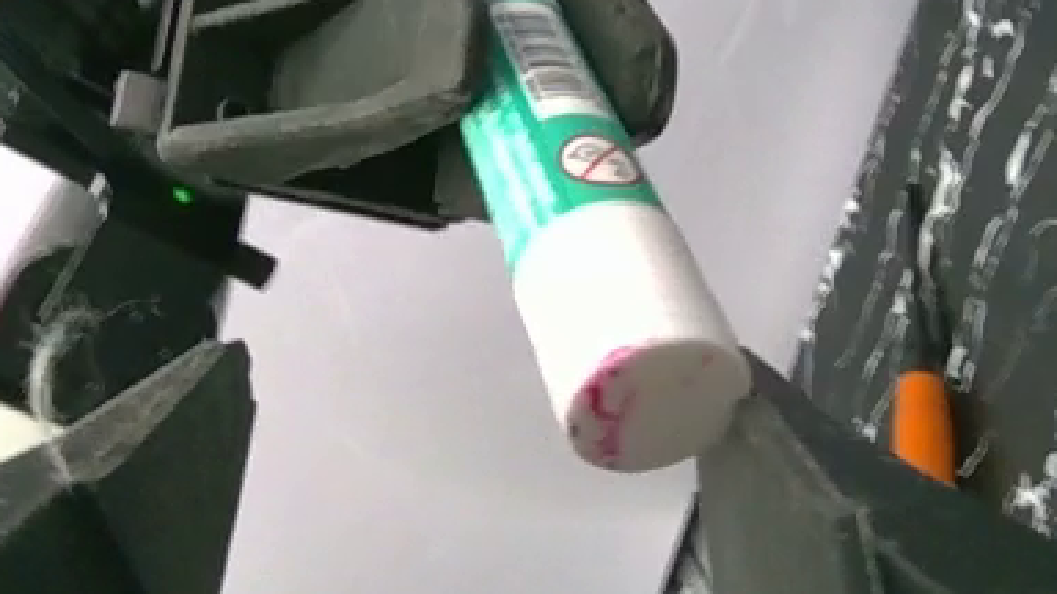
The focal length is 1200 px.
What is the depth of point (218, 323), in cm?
31.7
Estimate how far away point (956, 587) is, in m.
0.07
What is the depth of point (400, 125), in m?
0.16
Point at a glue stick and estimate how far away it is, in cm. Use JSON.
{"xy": [642, 367], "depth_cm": 11.5}
